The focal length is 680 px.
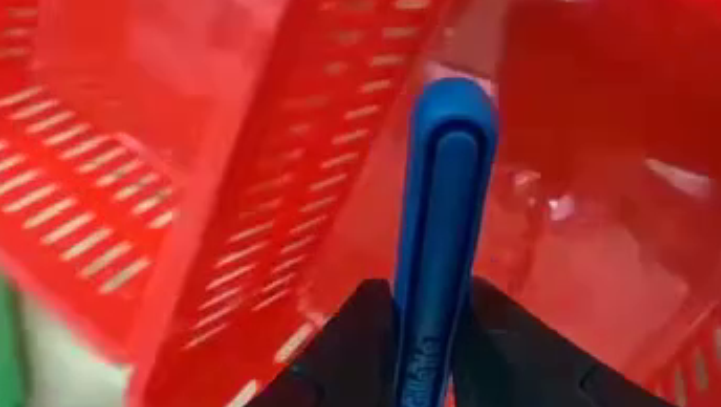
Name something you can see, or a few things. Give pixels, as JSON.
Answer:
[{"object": "blue handle", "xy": [430, 277]}]

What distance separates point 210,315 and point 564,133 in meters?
0.093

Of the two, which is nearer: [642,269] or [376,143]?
[642,269]

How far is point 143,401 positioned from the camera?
0.528 ft

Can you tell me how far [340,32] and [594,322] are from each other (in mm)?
91

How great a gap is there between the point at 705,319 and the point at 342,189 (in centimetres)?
9.1

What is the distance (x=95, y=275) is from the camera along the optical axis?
6.93 inches

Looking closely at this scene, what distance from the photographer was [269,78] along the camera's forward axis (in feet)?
0.404

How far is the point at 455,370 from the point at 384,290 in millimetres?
16

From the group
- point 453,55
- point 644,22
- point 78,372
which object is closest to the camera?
point 644,22

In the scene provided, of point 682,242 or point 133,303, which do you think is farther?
point 133,303

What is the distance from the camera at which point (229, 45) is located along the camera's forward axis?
0.606ft

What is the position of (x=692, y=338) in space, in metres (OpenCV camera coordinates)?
(0.075, 0.031, 0.152)

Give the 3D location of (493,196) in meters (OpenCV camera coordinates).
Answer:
(0.032, -0.002, 0.164)

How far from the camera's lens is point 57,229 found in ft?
0.603

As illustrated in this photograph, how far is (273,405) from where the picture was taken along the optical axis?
2.65 inches

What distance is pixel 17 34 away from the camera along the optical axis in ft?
0.699

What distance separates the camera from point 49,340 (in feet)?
0.890
